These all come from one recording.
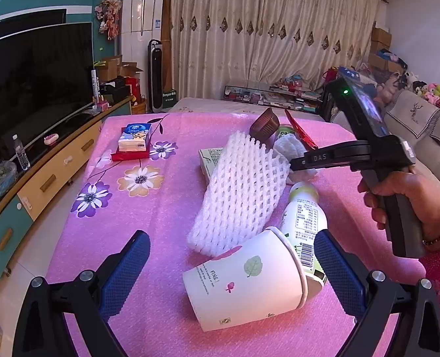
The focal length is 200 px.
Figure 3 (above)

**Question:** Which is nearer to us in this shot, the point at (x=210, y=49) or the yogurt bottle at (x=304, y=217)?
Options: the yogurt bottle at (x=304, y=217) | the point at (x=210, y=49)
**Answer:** the yogurt bottle at (x=304, y=217)

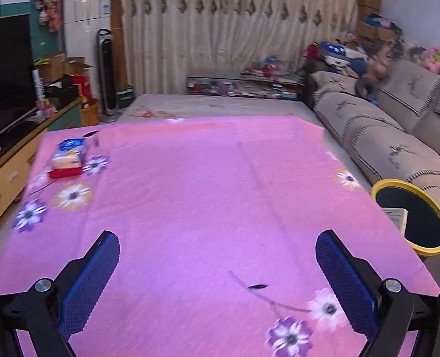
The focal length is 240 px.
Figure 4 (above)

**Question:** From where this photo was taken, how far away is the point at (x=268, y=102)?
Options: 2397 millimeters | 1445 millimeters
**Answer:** 2397 millimeters

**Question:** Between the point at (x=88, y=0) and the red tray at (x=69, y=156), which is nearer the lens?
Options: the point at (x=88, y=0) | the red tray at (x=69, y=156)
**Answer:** the red tray at (x=69, y=156)

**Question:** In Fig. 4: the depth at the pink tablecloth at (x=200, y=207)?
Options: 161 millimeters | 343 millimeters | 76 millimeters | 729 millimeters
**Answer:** 343 millimeters

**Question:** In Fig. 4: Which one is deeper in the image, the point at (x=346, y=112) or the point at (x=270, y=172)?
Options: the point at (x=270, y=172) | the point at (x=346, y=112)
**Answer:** the point at (x=346, y=112)

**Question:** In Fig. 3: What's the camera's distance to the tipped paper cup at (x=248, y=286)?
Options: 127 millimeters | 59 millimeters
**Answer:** 127 millimeters

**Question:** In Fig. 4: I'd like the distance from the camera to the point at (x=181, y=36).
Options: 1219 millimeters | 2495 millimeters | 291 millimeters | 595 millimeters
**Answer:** 2495 millimeters

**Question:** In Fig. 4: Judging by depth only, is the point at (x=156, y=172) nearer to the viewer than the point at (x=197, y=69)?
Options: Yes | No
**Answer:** Yes

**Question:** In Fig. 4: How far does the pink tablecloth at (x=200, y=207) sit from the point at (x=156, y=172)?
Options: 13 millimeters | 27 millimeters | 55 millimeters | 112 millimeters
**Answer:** 112 millimeters

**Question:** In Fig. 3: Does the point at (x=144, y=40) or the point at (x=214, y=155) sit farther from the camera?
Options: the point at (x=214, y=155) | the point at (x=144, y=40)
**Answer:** the point at (x=144, y=40)

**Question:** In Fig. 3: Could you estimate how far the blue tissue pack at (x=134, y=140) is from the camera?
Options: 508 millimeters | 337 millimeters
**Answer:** 337 millimeters

